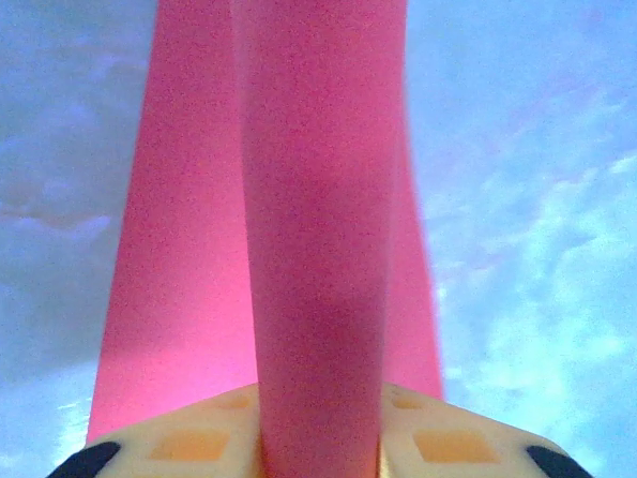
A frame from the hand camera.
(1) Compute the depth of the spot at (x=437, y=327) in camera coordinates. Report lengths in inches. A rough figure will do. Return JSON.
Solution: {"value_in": 6}
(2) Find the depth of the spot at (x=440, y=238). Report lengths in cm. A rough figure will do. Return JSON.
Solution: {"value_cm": 15}
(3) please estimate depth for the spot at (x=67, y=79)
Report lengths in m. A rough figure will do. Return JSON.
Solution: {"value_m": 0.10}
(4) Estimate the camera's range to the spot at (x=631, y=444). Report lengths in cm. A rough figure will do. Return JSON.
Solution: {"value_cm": 21}
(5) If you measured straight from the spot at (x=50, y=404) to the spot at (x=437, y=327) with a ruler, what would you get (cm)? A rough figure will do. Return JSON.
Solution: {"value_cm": 12}
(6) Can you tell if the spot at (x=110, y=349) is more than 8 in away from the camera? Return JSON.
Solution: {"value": false}
